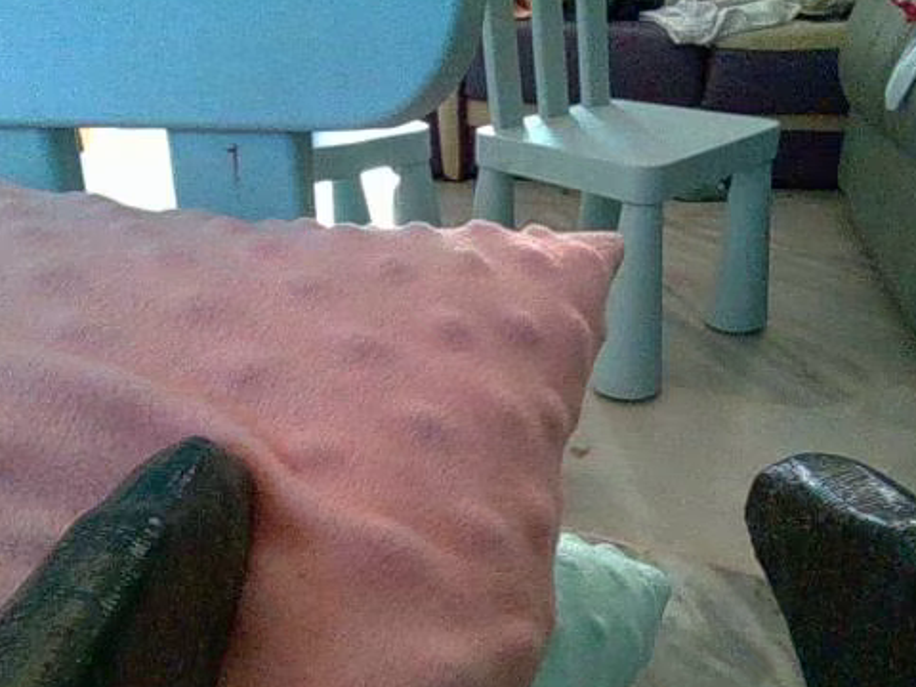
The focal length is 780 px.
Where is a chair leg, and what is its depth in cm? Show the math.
Location: (628, 361)
Edge pixels: (627, 205), (627, 399)
Size in pixels = 399 - 205 = 194 px
Physical size: about 24.2 cm
Depth = focal length * physical size / size in pixels = 780 * 24.2 / 194 = 97.3 cm
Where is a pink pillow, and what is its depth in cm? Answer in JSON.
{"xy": [31, 338], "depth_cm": 13.2}
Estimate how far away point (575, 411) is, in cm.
16.4
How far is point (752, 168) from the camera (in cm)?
100.1
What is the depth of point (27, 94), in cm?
26.3
